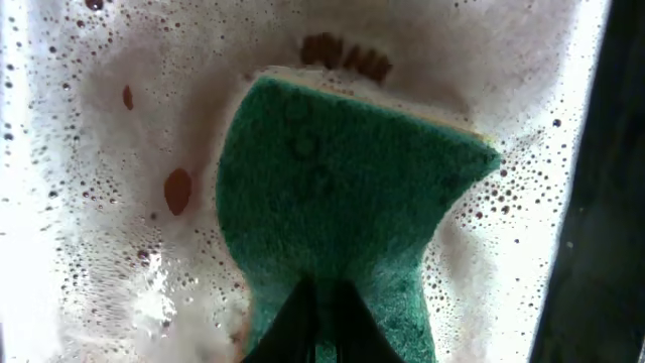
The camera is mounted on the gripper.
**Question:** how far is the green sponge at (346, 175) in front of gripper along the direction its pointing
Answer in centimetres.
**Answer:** Estimated 1.1 centimetres.

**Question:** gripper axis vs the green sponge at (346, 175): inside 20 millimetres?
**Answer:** no

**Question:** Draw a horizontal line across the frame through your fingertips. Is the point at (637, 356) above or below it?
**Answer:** In the frame, the point at (637, 356) is below the fingertips.

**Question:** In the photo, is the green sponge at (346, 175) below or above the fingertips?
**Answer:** In the photo, the green sponge at (346, 175) is above the fingertips.

